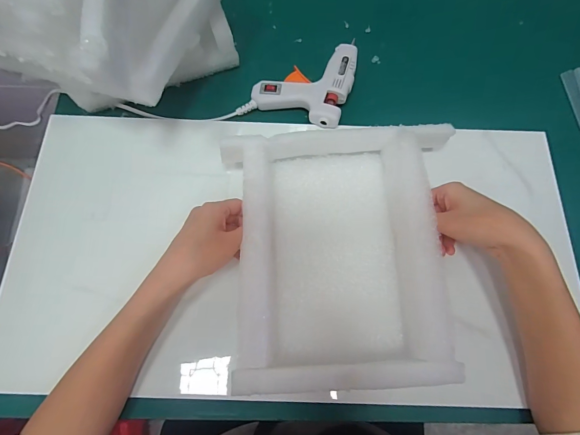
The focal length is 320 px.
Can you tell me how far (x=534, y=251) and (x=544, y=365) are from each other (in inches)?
3.94

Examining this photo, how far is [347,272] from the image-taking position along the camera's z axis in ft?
0.98

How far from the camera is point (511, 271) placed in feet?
0.91

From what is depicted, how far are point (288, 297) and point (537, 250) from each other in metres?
0.21

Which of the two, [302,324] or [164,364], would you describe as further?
[164,364]

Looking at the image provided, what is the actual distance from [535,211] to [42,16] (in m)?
0.47

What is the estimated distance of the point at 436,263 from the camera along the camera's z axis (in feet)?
0.87

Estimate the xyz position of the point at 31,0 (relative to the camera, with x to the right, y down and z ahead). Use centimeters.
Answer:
(-15.6, -13.1, 19.1)

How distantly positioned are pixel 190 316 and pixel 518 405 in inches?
12.75

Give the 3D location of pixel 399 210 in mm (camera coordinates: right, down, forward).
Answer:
(104, -6, 303)

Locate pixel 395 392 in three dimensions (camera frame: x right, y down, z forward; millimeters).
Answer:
(106, 175, 318)

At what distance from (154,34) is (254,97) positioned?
13.6 cm

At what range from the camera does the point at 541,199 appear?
1.161ft

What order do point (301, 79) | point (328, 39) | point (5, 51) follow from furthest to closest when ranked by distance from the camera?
point (328, 39), point (301, 79), point (5, 51)

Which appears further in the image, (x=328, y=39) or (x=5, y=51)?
(x=328, y=39)

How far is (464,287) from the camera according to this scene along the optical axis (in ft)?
1.10

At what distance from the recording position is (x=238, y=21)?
43.6 cm

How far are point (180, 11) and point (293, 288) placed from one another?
0.878ft

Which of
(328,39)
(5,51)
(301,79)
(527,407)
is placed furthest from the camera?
(328,39)

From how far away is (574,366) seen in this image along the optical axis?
0.833 feet

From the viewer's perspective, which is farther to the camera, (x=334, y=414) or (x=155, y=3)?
(x=334, y=414)

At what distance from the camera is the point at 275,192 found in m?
0.32

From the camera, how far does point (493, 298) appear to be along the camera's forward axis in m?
0.33
